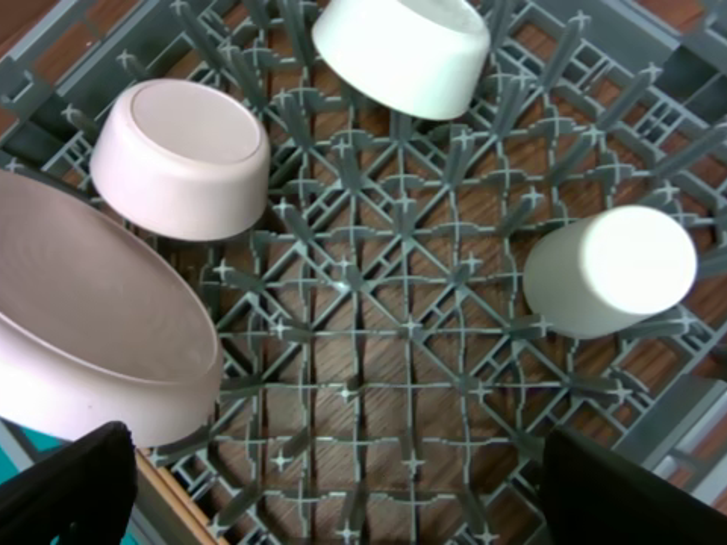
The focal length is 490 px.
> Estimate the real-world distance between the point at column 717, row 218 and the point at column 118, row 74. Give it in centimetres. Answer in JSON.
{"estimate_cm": 46}
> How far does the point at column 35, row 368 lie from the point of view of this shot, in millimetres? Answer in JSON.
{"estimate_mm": 165}
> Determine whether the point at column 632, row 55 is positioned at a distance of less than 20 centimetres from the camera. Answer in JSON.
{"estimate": false}
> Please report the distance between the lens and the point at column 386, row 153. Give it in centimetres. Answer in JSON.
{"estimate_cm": 38}
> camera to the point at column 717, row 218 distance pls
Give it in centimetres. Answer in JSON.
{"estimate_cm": 36}
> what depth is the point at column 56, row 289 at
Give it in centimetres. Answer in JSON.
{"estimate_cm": 20}
